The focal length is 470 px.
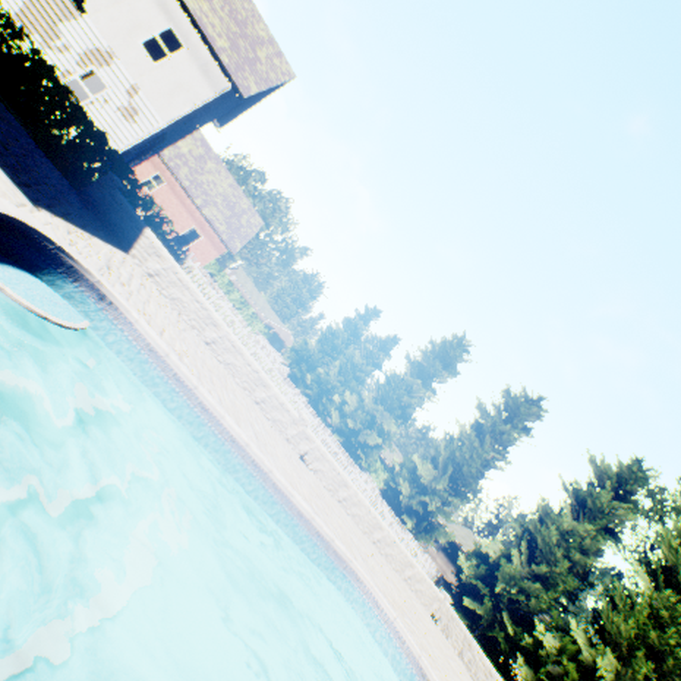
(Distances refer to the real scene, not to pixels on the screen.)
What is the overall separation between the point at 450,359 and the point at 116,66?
2751 centimetres

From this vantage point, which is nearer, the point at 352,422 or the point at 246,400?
the point at 246,400

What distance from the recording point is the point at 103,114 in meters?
19.0

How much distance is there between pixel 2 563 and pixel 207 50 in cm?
2005

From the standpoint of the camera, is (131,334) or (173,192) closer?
(131,334)

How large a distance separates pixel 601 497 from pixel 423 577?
9.31 m

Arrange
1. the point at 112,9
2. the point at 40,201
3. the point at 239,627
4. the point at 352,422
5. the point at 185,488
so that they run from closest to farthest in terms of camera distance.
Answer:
the point at 40,201 → the point at 185,488 → the point at 239,627 → the point at 112,9 → the point at 352,422

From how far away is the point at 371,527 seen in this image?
718 inches

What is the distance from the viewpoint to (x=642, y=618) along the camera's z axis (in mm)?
16727

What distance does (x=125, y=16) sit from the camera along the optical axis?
1821cm

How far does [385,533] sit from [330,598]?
22.8ft

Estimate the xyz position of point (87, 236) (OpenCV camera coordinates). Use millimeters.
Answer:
(-5052, -2150, 9780)

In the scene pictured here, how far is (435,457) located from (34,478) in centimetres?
2488

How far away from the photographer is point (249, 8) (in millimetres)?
23144

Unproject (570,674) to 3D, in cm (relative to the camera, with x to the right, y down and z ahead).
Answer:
(785, 1117, 1639)

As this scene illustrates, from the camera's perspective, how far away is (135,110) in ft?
63.2

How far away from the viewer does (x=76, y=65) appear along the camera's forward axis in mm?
18239

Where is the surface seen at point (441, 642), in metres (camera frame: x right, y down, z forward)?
(3.59, 10.28, 17.02)

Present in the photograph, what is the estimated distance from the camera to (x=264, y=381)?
600 inches

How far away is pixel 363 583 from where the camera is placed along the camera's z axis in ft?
39.7

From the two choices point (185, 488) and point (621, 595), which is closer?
point (185, 488)

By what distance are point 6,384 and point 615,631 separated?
66.8 feet

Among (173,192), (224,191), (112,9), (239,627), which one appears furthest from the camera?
(224,191)
